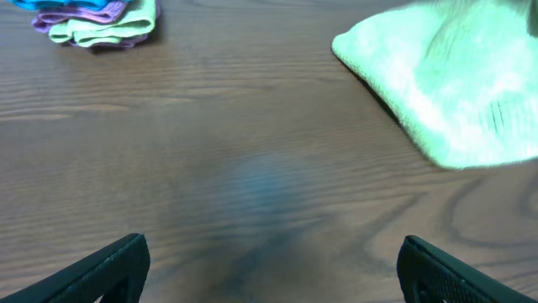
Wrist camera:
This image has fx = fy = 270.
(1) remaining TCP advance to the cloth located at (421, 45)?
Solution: Approx. 0.314 m.
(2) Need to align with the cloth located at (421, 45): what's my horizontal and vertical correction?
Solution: Right: 0.199 m; up: 0.042 m.
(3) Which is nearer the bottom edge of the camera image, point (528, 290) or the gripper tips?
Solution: Point (528, 290).
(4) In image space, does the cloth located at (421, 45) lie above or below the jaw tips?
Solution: Above.
